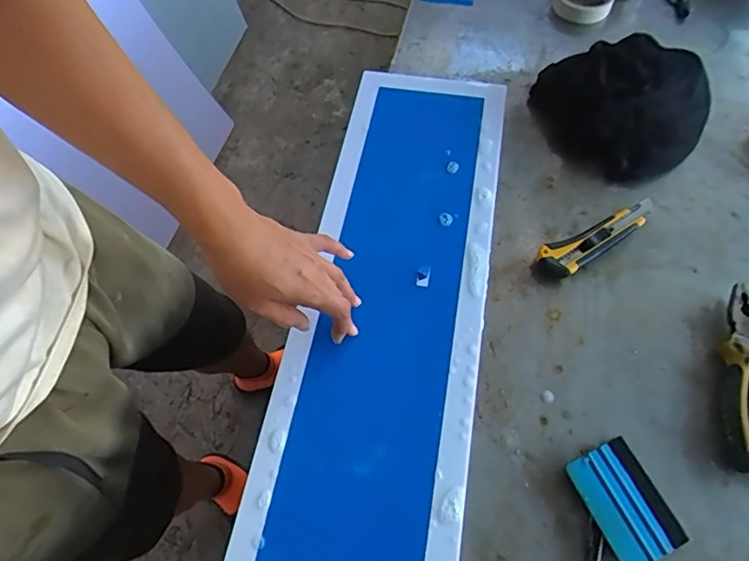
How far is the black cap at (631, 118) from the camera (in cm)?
66.9
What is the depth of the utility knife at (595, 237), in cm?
59.0
